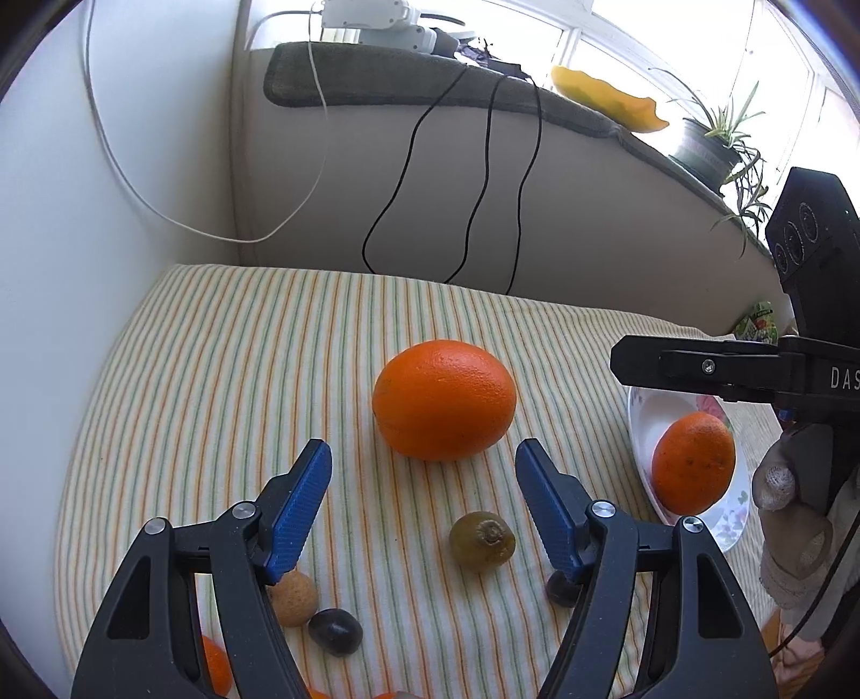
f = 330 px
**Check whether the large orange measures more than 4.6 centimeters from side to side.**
Yes.

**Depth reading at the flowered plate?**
21.3 centimeters.

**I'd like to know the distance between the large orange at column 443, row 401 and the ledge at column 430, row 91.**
32.9 centimeters.

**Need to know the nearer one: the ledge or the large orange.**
The large orange.

